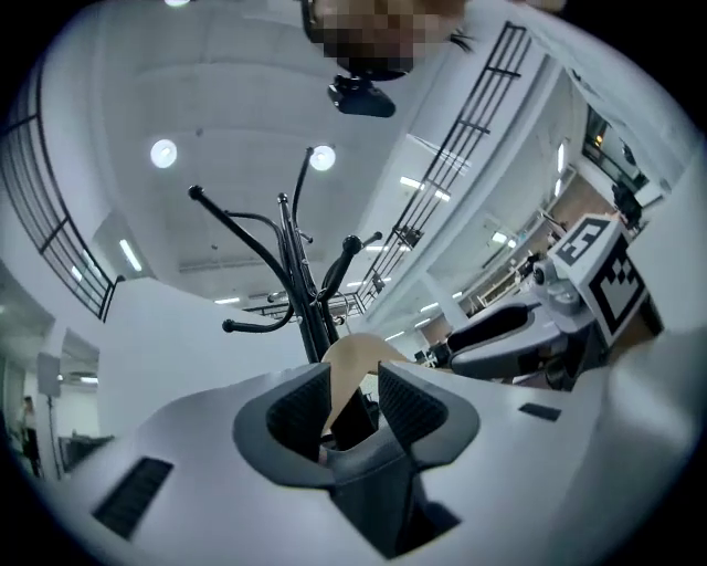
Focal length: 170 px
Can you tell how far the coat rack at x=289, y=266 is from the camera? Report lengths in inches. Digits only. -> 11.9
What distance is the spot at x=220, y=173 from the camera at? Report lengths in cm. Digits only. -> 284.8
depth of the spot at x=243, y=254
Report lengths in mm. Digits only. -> 4543
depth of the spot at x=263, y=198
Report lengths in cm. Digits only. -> 382.1
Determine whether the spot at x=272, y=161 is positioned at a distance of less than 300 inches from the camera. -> Yes
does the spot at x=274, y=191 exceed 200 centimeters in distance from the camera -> Yes
